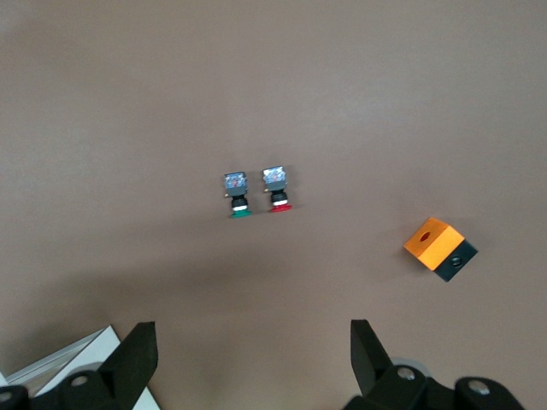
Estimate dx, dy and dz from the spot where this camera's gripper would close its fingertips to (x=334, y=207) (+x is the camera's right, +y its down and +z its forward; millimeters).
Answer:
(118, -58, 436)

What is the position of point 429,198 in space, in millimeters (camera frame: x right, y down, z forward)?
(275, -14, 589)

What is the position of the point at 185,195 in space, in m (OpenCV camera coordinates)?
(-0.165, -0.021, 0.610)

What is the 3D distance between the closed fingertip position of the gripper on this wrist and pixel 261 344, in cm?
53.3

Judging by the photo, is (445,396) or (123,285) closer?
(445,396)

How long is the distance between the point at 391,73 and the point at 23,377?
84.9 centimetres

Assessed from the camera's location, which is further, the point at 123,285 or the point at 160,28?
the point at 123,285

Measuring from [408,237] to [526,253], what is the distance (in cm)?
21.7

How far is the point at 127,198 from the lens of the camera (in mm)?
617

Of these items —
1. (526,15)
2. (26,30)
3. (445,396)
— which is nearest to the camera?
(445,396)

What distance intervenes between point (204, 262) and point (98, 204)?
22.9 centimetres

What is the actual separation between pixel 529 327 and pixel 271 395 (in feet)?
1.689

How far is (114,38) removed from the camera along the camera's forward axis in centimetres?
57.2

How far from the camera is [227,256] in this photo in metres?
0.625

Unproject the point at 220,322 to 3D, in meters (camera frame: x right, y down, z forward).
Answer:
(-0.107, 0.228, 0.648)

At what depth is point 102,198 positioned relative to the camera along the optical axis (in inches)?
24.41

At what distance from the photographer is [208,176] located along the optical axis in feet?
1.977

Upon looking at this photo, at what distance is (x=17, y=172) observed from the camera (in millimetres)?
621

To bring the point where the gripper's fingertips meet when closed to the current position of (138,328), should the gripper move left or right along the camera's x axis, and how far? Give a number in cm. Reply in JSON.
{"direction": "left", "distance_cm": 5.4}

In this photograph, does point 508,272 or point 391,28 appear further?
point 508,272

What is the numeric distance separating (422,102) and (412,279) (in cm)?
32.0

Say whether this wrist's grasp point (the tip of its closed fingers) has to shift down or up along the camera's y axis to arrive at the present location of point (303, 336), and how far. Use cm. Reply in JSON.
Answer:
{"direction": "down", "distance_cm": 19.4}

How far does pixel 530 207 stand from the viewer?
581 mm

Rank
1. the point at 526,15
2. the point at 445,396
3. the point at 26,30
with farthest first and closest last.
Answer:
the point at 26,30, the point at 526,15, the point at 445,396

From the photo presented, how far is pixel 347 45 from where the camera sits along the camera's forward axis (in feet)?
1.816

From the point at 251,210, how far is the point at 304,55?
28.5 cm

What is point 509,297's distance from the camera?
0.610 metres
